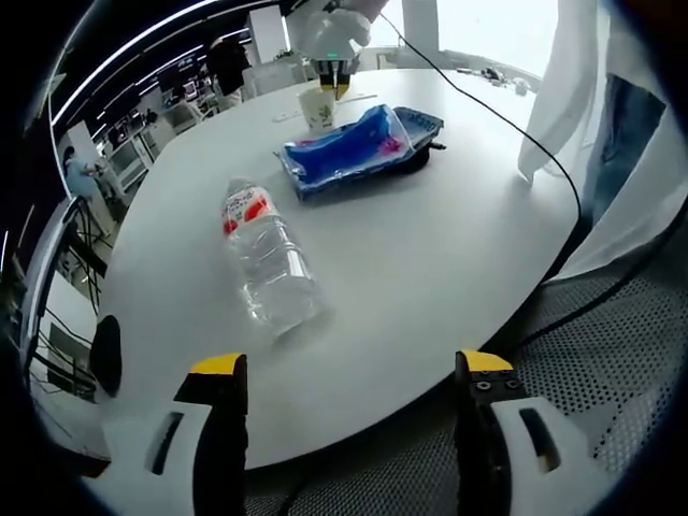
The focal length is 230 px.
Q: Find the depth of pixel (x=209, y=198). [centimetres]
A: 28.7 centimetres.
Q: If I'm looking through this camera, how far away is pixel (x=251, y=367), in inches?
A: 5.6 inches.
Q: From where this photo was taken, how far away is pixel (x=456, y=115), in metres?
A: 0.400 metres.
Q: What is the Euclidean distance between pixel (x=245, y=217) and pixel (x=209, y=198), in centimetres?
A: 19.8 centimetres.
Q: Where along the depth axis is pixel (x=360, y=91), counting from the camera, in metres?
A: 0.570 metres.
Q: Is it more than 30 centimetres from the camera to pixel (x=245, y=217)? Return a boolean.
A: False
